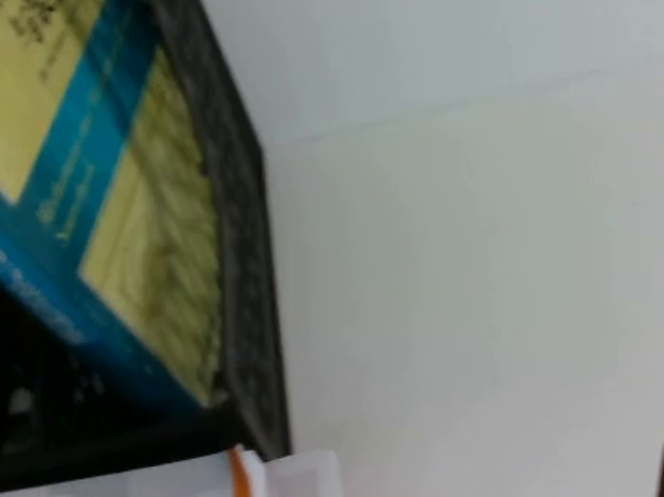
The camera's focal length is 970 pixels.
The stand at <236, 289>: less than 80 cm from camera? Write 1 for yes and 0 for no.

1

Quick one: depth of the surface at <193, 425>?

39.9 cm.

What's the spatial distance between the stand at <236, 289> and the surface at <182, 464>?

8.7 cm.

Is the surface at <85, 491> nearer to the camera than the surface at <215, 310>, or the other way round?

The surface at <85, 491>.

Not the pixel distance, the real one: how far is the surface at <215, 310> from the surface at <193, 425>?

13.8 cm.

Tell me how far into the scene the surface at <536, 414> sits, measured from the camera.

46.6 cm.

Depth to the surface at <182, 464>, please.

40.6 cm.

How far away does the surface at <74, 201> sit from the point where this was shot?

42.1 cm.

